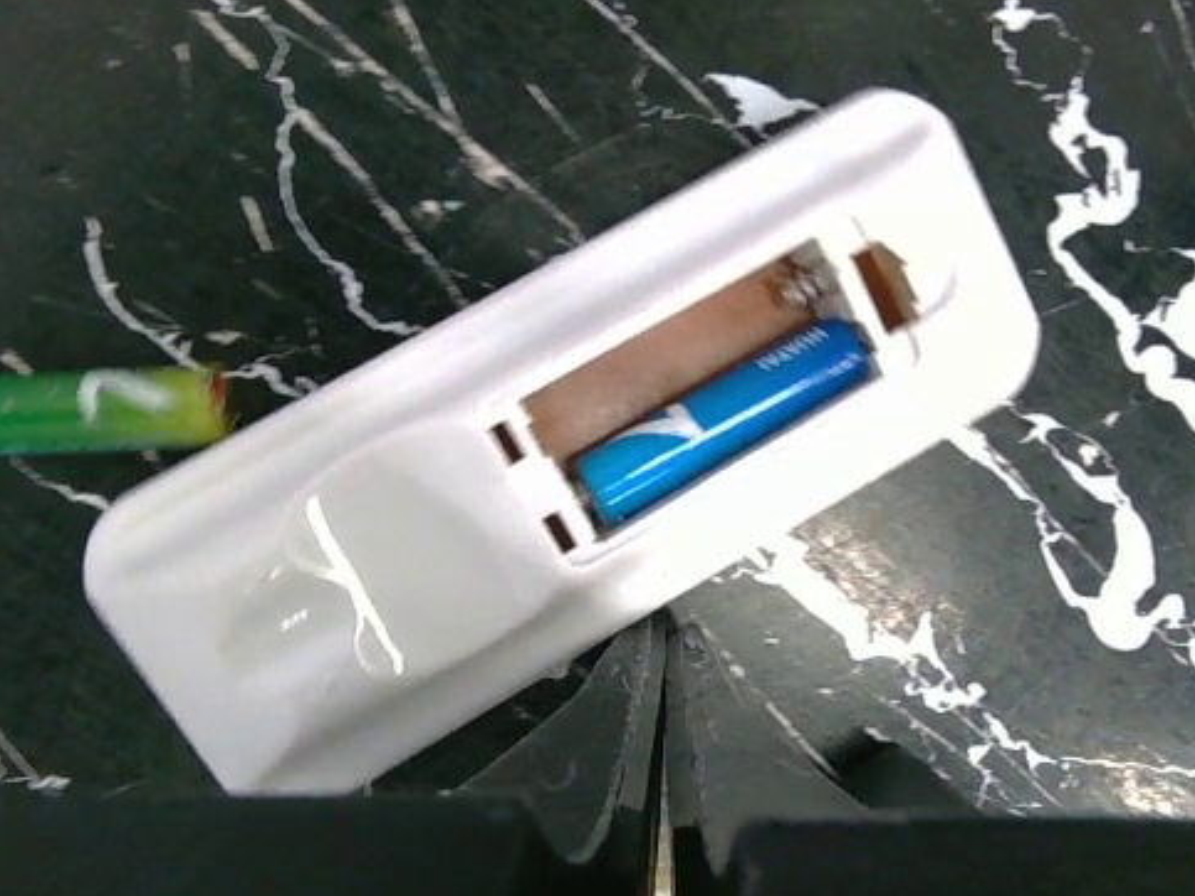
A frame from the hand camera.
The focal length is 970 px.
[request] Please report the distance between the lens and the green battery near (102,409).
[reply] 12.5 centimetres
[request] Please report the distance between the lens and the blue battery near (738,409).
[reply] 13.1 centimetres
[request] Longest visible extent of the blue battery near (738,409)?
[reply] 4.3 centimetres
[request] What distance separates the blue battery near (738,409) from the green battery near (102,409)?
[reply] 8.3 centimetres
